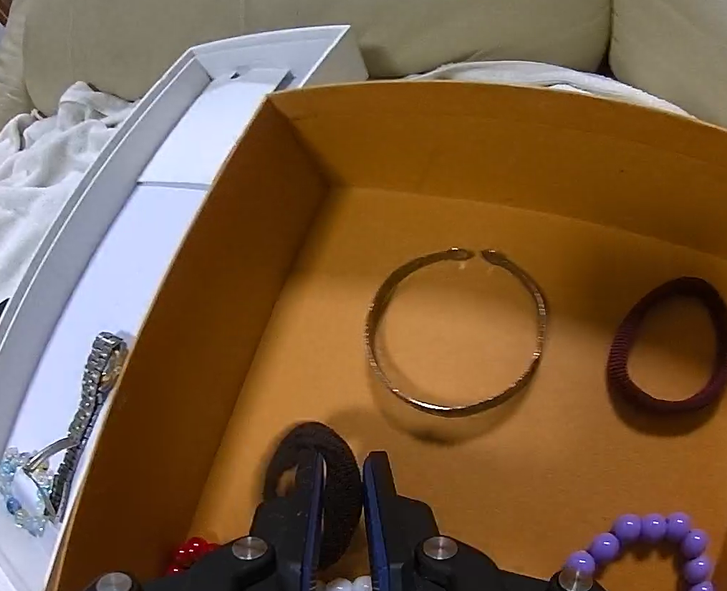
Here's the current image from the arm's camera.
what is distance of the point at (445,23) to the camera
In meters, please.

approx. 0.231 meters

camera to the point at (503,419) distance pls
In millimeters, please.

approx. 133 millimeters

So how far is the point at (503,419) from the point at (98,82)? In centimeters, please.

approx. 48.3 centimeters

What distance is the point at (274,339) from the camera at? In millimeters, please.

approx. 176 millimeters

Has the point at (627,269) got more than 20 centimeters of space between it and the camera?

no

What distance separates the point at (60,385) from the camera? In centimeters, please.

approx. 20.4 centimeters

